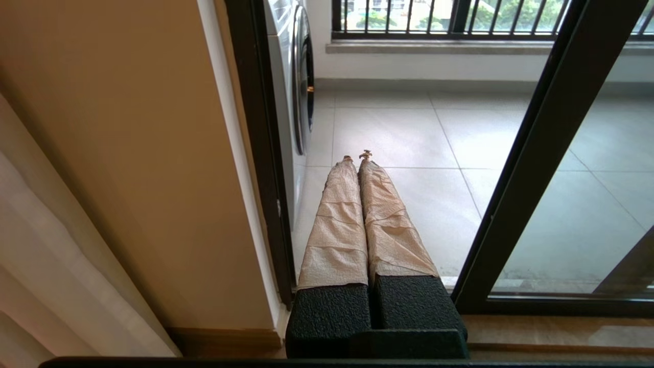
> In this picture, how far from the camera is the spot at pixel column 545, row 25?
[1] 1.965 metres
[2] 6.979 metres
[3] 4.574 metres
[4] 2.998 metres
[1] 1.965 metres
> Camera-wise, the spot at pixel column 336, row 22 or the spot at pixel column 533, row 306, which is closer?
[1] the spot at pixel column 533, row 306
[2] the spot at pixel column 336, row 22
[1] the spot at pixel column 533, row 306
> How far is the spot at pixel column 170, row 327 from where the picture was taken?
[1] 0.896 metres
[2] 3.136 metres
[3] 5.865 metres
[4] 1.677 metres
[1] 0.896 metres
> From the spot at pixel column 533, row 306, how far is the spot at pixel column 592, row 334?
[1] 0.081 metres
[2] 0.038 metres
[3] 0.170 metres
[3] 0.170 metres
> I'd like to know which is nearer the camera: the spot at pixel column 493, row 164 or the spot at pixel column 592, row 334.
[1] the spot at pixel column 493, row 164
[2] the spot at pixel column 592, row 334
[2] the spot at pixel column 592, row 334
